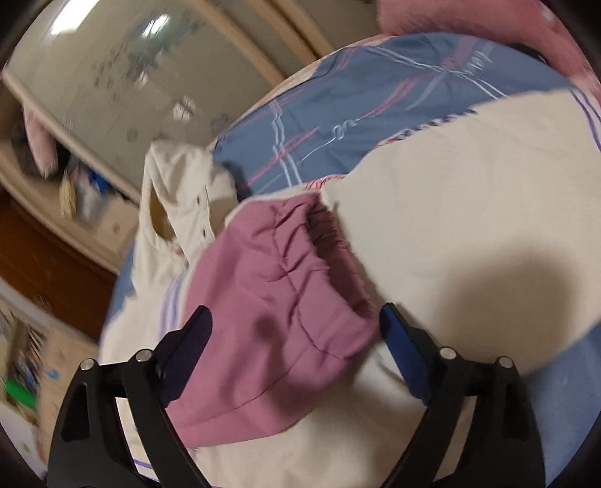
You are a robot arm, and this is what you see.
Query: In three-dimensional space, how far apart are pixel <174, 139> and pixel <249, 342>?
(1) 91 cm
(2) 56 cm
(3) 244 cm
(4) 149 cm
Result: 1
Query: Tell me the distance from the viewpoint to pixel <146, 79>.
(1) 54 cm
(2) 101 cm
(3) 29 cm
Result: 1
Query: Nearer to camera: pixel <197, 233>, or pixel <174, 139>?
(1) pixel <174, 139>
(2) pixel <197, 233>
Result: 2
Query: Can you tell how far pixel <214, 288> is from the camera?
(1) 15 cm
(2) 4 cm
(3) 8 cm
Result: 1
Query: How far is pixel <396, 262> located from pixel <146, 79>?
(1) 96 cm
(2) 208 cm
Result: 1
Query: Distance of pixel <396, 262> from the lens?
(1) 22 cm
(2) 11 cm
(3) 6 cm
Result: 2
Query: Tell me the distance between pixel <214, 288> and pixel <255, 333>.
(1) 7 cm
(2) 5 cm
Result: 2
